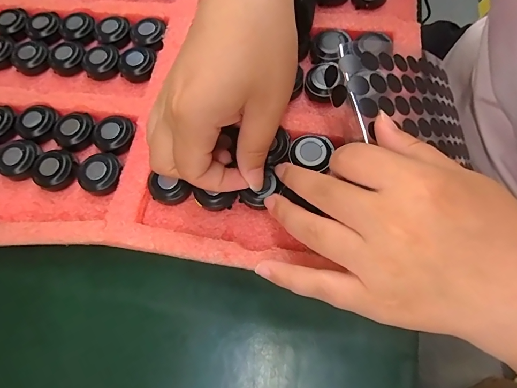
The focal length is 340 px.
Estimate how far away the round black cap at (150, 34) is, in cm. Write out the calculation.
Endpoints: (130, 32), (165, 32)
Real size ~ 2.9 cm
Size in the image = 165 - 130 = 35 px
Depth = focal length * real size / size in the image = 340 * 2.9 / 35 = 28.2 cm
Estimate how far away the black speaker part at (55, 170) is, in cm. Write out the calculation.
Endpoints: (31, 170), (76, 170)
Real size ~ 3.3 cm
Size in the image = 76 - 31 = 45 px
Depth = focal length * real size / size in the image = 340 * 3.3 / 45 = 24.9 cm
